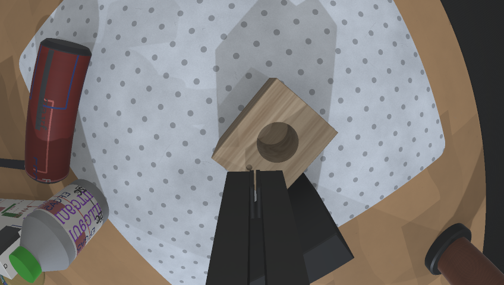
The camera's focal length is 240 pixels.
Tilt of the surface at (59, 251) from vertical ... 35°
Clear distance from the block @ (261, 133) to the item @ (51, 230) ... 147 mm
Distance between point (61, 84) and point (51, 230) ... 121 mm
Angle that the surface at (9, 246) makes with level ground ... 90°
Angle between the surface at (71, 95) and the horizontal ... 79°
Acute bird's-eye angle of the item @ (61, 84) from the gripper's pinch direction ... 65°
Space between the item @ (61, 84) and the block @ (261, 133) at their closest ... 136 mm
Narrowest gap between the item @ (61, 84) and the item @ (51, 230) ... 10 mm
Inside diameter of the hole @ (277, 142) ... 28 mm
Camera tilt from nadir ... 16°
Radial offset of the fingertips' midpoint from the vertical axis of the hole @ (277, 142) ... 17 mm
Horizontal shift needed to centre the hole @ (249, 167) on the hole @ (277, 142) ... 26 mm
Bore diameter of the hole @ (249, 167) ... 4 mm
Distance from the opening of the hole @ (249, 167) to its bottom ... 4 mm
